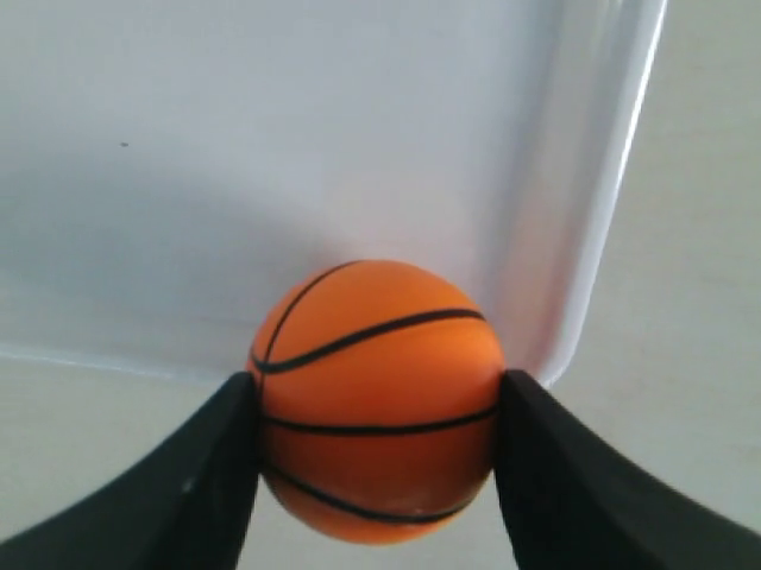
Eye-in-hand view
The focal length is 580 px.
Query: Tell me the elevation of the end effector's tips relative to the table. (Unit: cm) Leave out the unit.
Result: 4.9
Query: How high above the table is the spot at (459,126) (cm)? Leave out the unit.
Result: 0.0
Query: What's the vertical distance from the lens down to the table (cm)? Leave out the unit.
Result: 14.2
